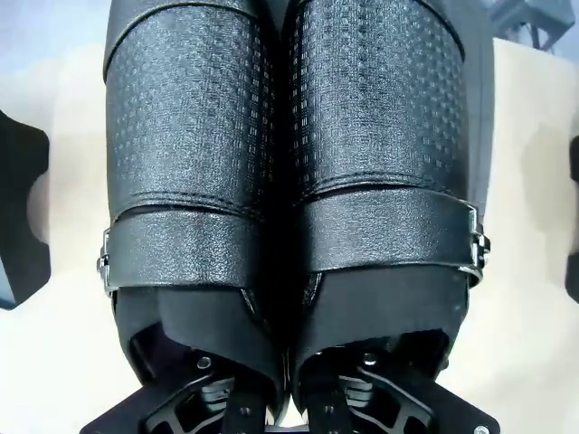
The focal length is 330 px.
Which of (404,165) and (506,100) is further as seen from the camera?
(506,100)

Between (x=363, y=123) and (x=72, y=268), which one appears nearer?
(x=363, y=123)

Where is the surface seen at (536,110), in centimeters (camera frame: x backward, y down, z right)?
(-24.9, -11.2, 24.8)

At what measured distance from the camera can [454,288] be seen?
0.090 m

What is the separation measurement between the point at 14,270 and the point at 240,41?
30.9cm

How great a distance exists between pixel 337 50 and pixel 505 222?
257 mm

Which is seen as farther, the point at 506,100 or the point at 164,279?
the point at 506,100

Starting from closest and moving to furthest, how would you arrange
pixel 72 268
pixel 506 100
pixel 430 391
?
pixel 430 391 < pixel 506 100 < pixel 72 268

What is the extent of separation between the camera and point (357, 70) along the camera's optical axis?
90 millimetres

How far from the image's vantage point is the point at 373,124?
0.090 m

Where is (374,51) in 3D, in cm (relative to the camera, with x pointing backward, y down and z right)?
(-8.8, -5.2, 2.6)

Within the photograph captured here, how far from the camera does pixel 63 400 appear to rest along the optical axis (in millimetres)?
305

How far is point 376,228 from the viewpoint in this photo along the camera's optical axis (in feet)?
0.285

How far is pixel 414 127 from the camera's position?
9.0 cm

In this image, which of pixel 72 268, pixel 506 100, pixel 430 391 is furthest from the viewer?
pixel 72 268

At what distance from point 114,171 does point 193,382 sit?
7.1 centimetres

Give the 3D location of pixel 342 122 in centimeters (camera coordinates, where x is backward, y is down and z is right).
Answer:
(-9.2, -2.9, 1.6)

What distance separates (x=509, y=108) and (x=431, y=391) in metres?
0.288

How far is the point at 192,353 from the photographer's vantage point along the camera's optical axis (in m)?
0.095

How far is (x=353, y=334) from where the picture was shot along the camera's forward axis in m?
0.088

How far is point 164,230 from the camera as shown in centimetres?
8.6

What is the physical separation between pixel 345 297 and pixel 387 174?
3.7 cm
